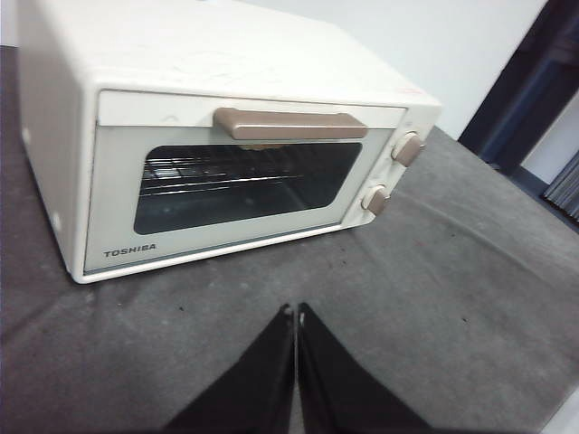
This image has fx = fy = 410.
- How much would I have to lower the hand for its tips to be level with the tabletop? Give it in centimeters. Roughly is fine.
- ~23 cm
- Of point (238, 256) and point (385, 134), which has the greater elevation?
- point (385, 134)
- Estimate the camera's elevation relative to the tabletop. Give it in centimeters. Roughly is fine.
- ~32 cm
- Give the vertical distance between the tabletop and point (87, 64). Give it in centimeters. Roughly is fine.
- ~20 cm
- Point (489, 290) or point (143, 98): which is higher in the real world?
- point (143, 98)
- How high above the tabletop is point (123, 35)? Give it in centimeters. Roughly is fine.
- ~21 cm
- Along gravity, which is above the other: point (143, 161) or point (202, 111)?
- point (202, 111)
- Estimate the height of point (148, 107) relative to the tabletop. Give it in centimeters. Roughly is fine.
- ~19 cm
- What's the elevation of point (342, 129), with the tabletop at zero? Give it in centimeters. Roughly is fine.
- ~19 cm
